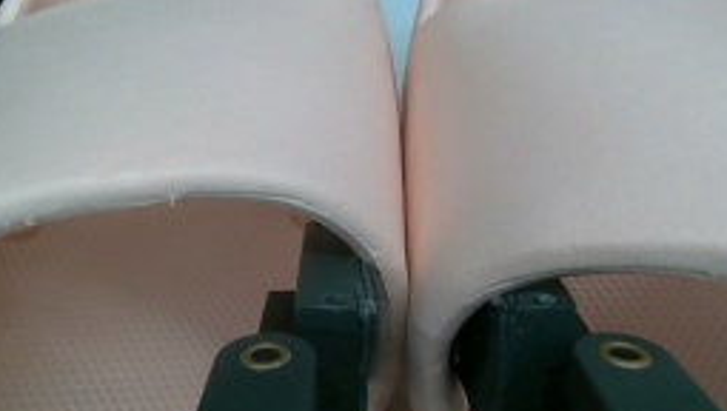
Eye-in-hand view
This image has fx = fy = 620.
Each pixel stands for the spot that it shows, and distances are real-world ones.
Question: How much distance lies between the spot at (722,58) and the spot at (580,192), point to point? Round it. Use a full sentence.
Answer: Taking depth into account, the spot at (722,58) and the spot at (580,192) are 3 cm apart.

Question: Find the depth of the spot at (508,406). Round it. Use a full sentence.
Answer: The distance between the lens and the spot at (508,406) is 7 cm.

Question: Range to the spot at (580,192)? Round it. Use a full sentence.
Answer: Looking through the camera, the spot at (580,192) is about 8 cm away.

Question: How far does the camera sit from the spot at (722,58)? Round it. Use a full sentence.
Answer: From the viewpoint of this photo, the spot at (722,58) is 9 cm away.

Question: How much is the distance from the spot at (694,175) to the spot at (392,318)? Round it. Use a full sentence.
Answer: Going straight from the spot at (694,175) to the spot at (392,318) covers 4 cm.

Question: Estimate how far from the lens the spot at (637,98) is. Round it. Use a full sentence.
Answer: The estimated depth of the spot at (637,98) from the camera is 8 cm.

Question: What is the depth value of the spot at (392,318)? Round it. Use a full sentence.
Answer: From the lens, the spot at (392,318) is about 9 cm away.

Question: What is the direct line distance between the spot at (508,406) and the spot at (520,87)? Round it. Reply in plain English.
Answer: Straight-line distance, the spot at (508,406) to the spot at (520,87): 5 cm.

